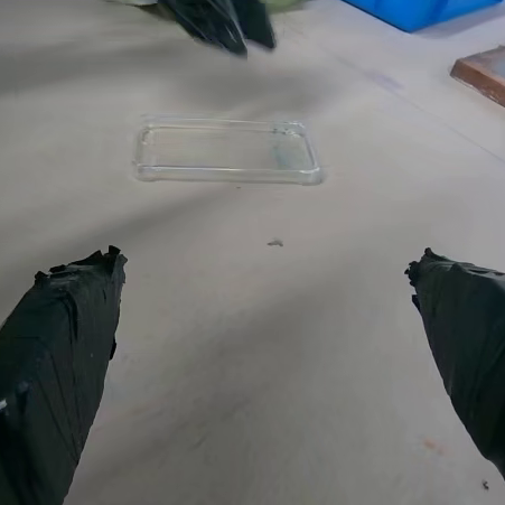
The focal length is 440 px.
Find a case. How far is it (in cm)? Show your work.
Position in the image: (226, 151)
Endpoints: (136, 148), (314, 153)
Size in the image = √((314 - 136)² + (153 - 148)²) = 178 px
Physical size ≈ 11.7 cm
Distance = focal length × physical size / size in the image = 440 × 11.7 / 178 = 28.9 cm
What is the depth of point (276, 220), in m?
0.25
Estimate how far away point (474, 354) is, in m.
0.08
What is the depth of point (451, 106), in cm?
36.7
